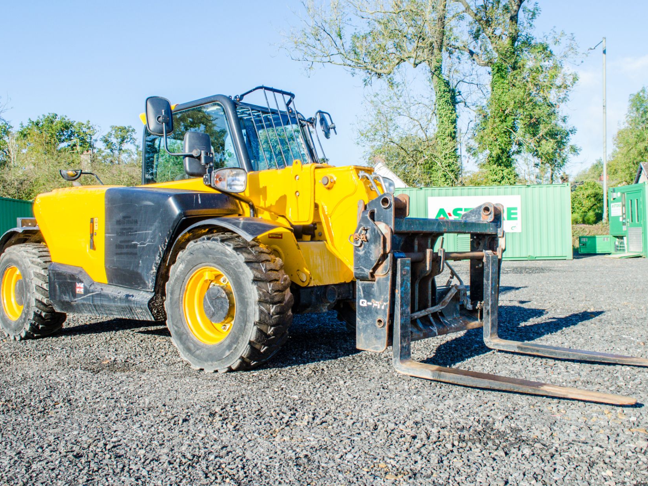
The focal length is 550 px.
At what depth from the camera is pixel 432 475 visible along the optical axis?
2628 millimetres

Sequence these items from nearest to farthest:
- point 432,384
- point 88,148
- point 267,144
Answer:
point 432,384
point 267,144
point 88,148

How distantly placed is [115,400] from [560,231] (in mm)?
19796

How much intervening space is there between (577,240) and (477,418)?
102 ft

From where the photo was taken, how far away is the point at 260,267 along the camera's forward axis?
14.0ft

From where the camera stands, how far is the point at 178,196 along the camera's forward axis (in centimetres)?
477

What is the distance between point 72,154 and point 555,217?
32.0 m

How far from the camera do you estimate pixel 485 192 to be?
21.1m

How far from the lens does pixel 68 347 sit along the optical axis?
5889 mm

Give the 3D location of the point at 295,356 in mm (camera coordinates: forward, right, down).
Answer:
(5101, -260, 1047)

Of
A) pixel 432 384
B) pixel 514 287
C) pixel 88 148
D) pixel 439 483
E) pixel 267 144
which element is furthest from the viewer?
pixel 88 148

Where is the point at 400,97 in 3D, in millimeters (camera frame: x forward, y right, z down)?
(28312, 3928, -7494)

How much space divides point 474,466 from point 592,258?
66.9 feet

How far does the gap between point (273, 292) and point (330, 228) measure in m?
0.94

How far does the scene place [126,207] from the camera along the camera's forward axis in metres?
5.29

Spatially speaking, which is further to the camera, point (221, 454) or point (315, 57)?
point (315, 57)

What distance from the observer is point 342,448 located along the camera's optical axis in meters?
2.98

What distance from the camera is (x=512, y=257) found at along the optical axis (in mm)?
21003

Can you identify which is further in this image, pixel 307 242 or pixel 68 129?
pixel 68 129

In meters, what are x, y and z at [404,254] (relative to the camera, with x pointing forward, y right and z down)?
(4.30, 0.63, 0.09)

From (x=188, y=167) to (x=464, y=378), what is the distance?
9.60 feet

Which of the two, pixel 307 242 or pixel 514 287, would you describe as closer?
pixel 307 242

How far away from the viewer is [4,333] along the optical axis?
6829 millimetres
